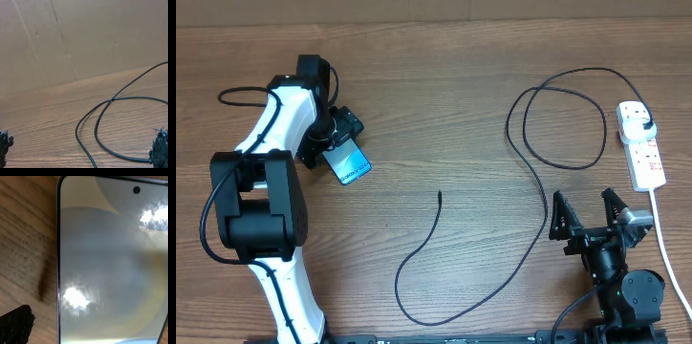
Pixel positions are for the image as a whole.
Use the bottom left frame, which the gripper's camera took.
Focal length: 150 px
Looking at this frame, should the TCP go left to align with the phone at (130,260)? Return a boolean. false
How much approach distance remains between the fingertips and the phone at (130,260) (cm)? 1.0
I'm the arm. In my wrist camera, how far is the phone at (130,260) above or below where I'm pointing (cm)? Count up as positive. +3.3
